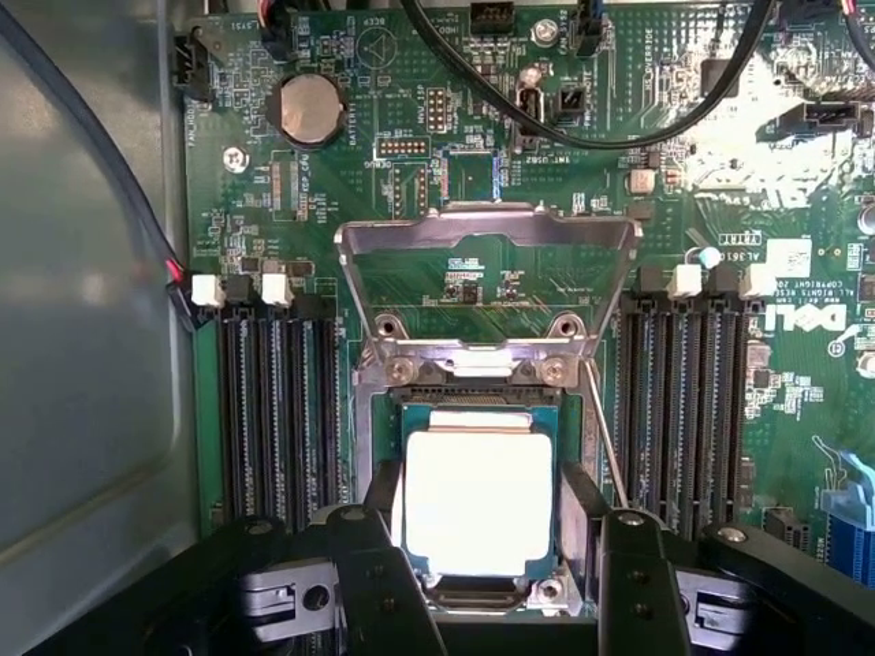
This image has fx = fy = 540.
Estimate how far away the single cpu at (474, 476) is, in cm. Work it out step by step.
True size ≈ 4.6 cm
Endpoints: (473, 576), (476, 406)
Size in the image = √((476 - 473)² + (576 - 406)²) = 170 px
Depth = focal length × true size / size in the image = 540 × 4.6 / 170 = 14.6 cm
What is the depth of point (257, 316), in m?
0.163
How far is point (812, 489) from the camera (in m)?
0.169
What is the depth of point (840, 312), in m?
0.164
